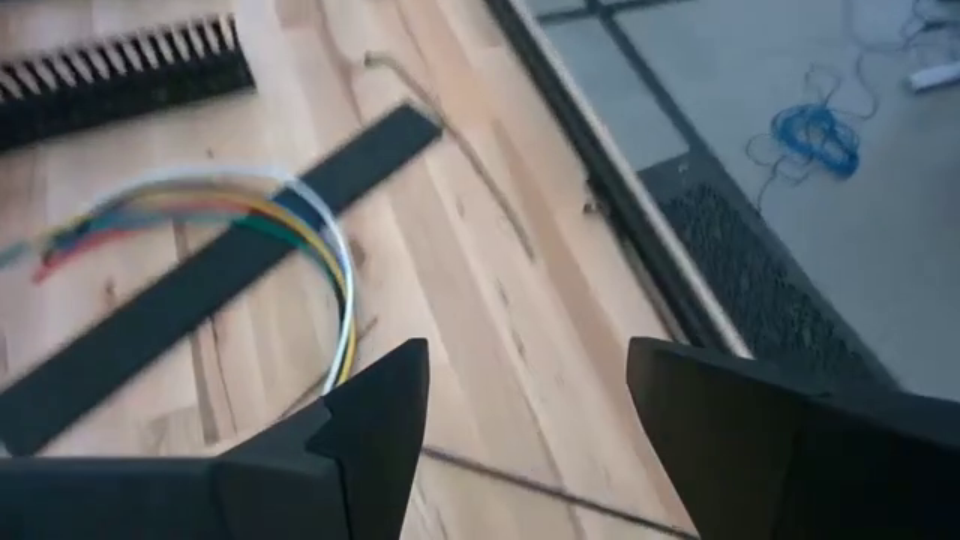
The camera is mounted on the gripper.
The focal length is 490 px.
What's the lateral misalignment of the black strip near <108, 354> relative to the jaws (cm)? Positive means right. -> -27.8
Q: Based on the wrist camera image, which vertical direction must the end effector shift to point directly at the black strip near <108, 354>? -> down
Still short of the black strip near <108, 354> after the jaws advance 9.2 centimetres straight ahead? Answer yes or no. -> yes
